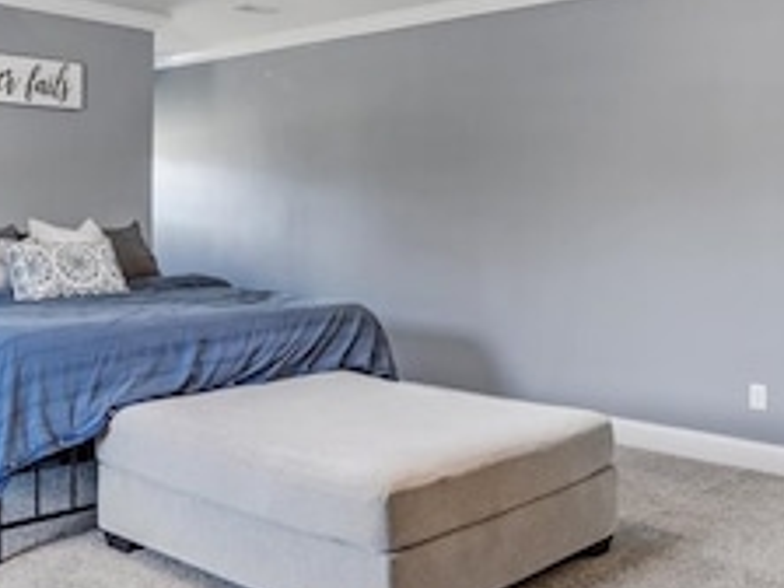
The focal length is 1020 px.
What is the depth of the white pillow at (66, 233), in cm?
506.6
